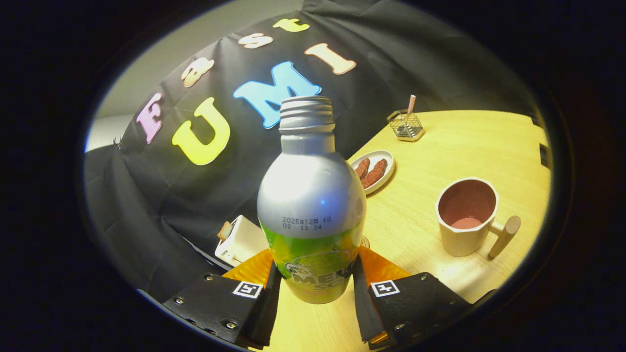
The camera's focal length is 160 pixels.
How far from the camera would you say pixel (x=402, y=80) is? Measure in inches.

25.5 in.

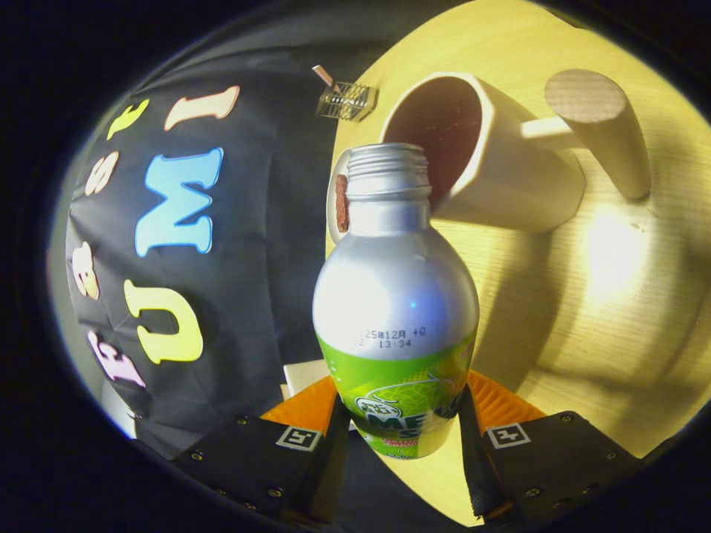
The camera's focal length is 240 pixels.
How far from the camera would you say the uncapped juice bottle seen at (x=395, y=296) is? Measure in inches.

2.8 in.

